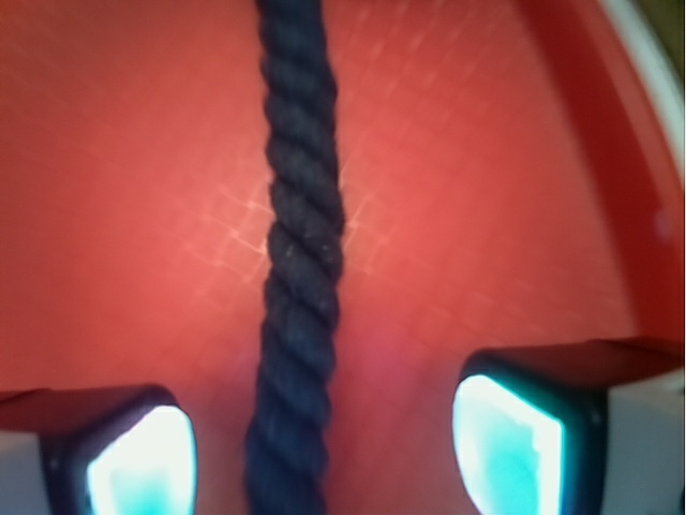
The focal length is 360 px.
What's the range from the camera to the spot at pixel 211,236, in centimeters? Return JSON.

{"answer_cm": 10.6}

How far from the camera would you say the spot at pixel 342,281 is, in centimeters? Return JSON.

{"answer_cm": 10.2}

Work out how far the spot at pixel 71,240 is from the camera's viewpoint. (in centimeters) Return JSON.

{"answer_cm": 10.6}

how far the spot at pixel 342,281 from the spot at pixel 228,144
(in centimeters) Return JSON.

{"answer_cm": 5.4}

